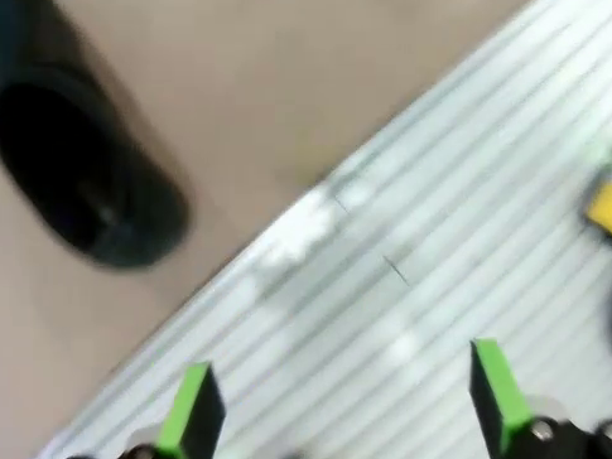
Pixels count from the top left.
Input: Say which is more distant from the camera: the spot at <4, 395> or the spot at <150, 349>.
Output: spot at <150, 349>
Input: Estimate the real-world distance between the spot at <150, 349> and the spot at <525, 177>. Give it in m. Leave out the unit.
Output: 0.442
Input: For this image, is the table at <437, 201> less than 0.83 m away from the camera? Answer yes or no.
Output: yes
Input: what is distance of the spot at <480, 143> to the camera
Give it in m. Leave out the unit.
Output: 0.450
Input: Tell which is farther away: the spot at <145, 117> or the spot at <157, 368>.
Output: spot at <157, 368>
